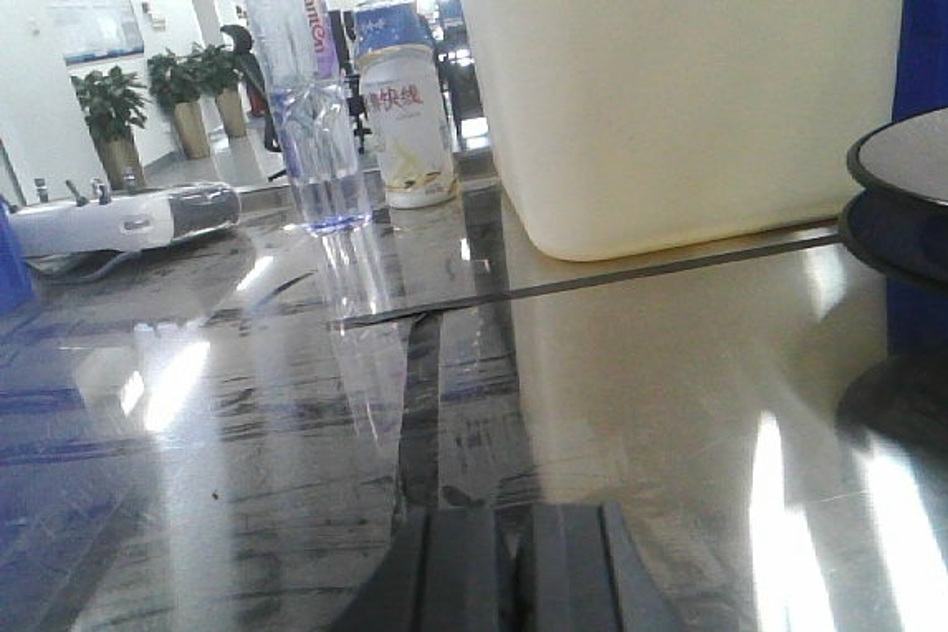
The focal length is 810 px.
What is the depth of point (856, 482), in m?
0.258
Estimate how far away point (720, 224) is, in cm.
48.3
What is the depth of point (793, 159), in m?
0.470
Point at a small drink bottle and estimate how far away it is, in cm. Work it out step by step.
Location: (406, 124)
Edge pixels: (368, 111), (443, 96)
Size in the image = √((443 - 368)² + (111 - 96)²) = 76 px
Real size ≈ 6.3 cm
Depth = focal length · real size / size in the image = 810 · 6.3 / 76 = 67.1 cm
